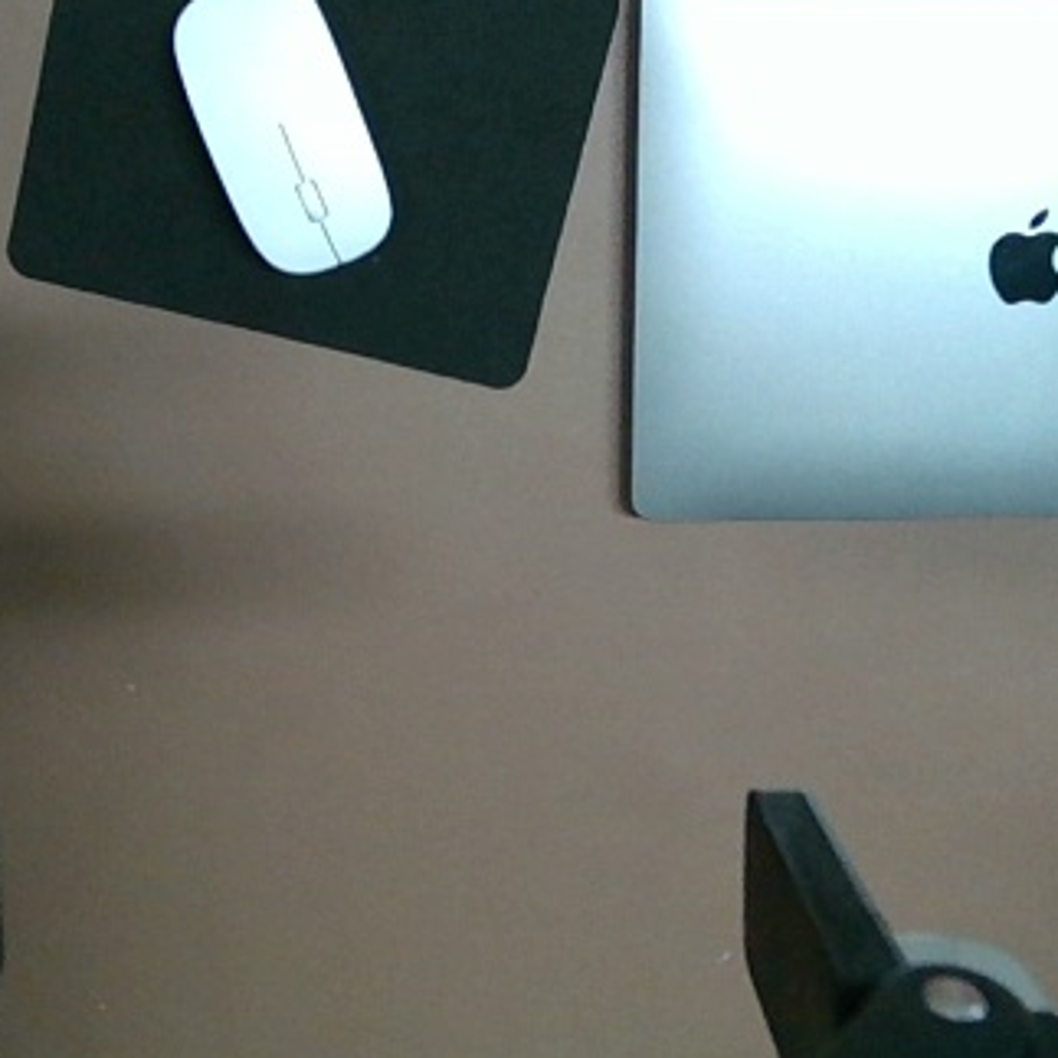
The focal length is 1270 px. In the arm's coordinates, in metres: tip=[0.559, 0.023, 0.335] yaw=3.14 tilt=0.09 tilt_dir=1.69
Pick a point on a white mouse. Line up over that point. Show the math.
White mouse: pixel (270, 93)
Going straight down, the gripper lands at: (423, 350)
Gap right in the picture ~ -0.053 m
Gap up in the picture ~ 0.100 m
Picture right, in the arm's axes = (cos(yaw), sin(yaw)) = (cos(3.14), sin(3.14)) = (-1.000, 0.002)
Picture up, in the arm's axes = (-sin(yaw), cos(yaw)) = (-0.002, -1.000)
Move = gap right * picture right + gap up * picture up = -0.053 * (-1.000, 0.002) + 0.100 * (-0.002, -1.000) = (0.053, -0.100) m
Target = tip + move = (0.559, 0.023) + (0.053, -0.100) = (0.612, -0.077) m
Distance to move = sqrt(0.053**2 + (-0.100)**2) = 0.113 m
Lined up already (within 0.02 m)? 0.113 >= 0.02, so no
